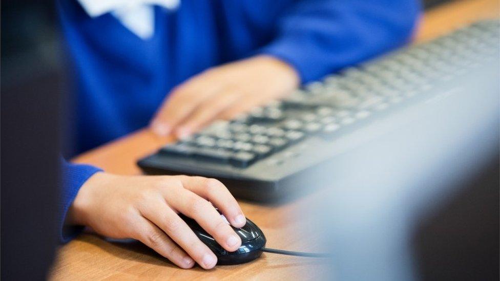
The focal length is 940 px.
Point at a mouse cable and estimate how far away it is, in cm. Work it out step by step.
Position in the image: (295, 253)
Edges: (261, 250), (331, 256)
Size in the image = sqrt((331 - 261)^2 + (256 - 250)^2) = 70 px
True size: about 6.0 cm
Depth = focal length * true size / size in the image = 940 * 6.0 / 70 = 80.6 cm
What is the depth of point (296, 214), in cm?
88.2
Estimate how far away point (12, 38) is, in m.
0.536
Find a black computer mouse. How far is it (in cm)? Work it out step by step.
Position in the image: (238, 255)
Edges: (179, 215), (263, 246)
Size in the image = sqrt((263 - 179)^2 + (246 - 215)^2) = 90 px
True size: about 7.6 cm
Depth = focal length * true size / size in the image = 940 * 7.6 / 90 = 79.4 cm
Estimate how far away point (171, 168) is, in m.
0.980
